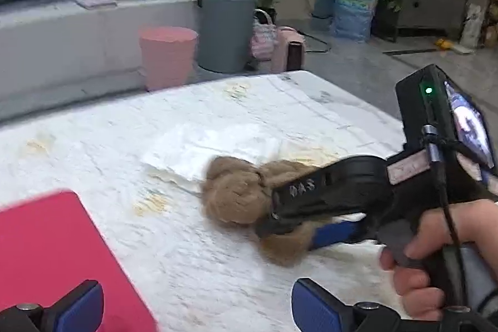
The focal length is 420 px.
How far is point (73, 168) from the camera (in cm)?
45.6
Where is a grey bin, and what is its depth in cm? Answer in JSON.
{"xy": [228, 3], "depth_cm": 161.9}
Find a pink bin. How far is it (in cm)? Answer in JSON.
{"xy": [169, 48], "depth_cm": 144.7}
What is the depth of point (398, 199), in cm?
22.8
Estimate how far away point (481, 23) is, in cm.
294.1
